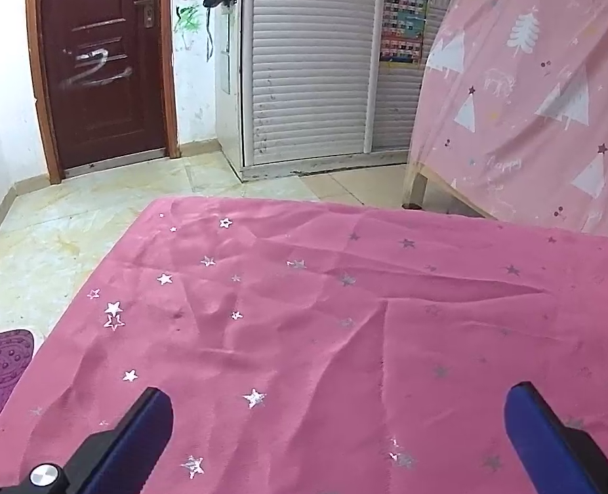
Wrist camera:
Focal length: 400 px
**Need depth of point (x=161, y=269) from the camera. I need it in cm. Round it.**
25 cm

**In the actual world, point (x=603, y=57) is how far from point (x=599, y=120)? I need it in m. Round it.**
0.22 m

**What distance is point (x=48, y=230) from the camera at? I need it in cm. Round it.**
177 cm

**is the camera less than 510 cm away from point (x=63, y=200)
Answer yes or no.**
yes

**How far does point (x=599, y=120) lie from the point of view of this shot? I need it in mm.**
996 mm

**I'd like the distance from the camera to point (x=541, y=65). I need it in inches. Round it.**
45 in

